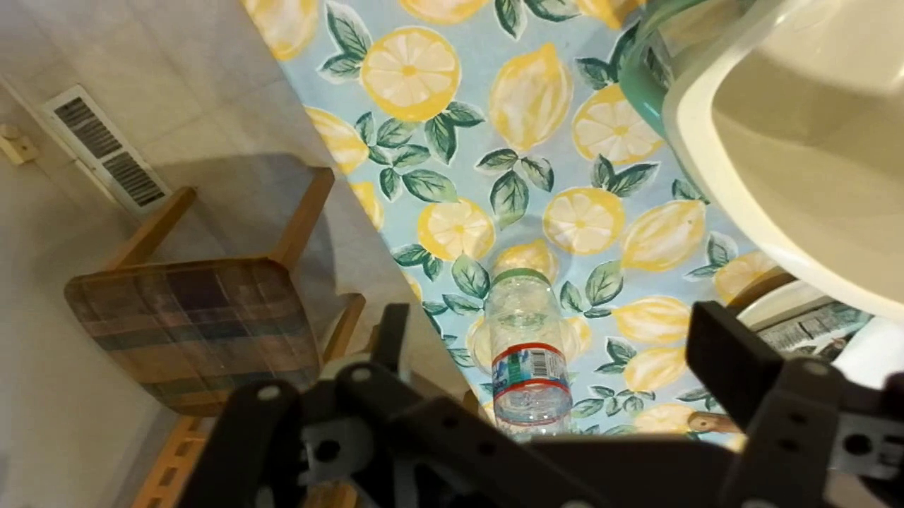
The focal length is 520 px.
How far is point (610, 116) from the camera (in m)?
0.450
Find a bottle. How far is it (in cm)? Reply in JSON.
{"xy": [532, 394], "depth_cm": 40.2}
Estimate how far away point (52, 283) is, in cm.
114.9
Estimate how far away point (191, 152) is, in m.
1.366
